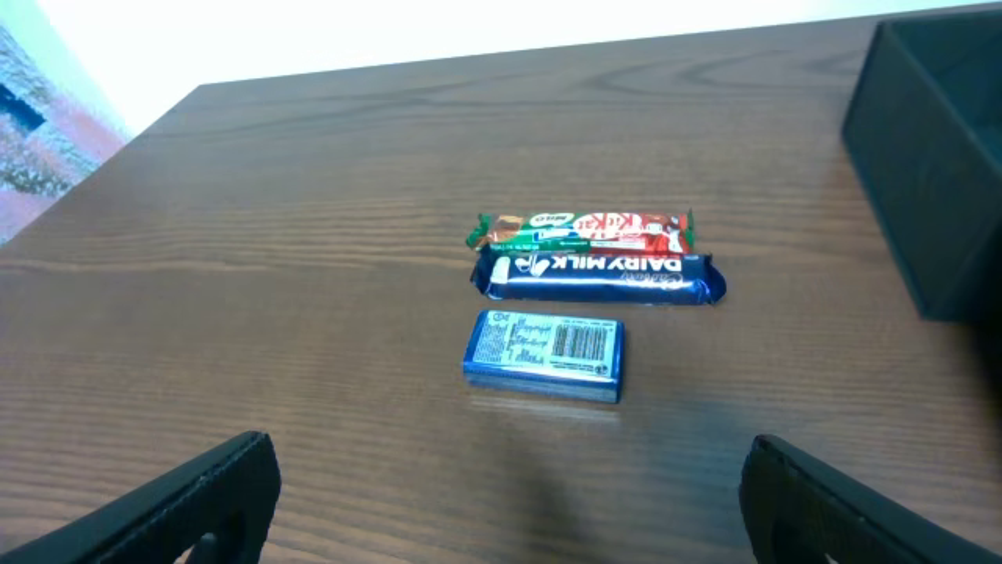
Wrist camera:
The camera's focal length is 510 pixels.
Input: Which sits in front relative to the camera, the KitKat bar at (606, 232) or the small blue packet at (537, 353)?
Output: The small blue packet is closer.
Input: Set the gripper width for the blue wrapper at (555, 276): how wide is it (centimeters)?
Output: 2.7 centimeters wide.
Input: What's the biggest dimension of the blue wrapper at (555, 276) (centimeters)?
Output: About 14.1 centimeters, I think.
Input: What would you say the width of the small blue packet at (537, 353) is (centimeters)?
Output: 3.9 centimeters
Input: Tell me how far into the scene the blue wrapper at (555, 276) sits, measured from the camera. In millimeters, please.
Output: The camera is 294 millimeters from the blue wrapper at (555, 276).
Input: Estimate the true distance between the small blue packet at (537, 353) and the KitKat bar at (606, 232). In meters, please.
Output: About 0.099 meters apart.
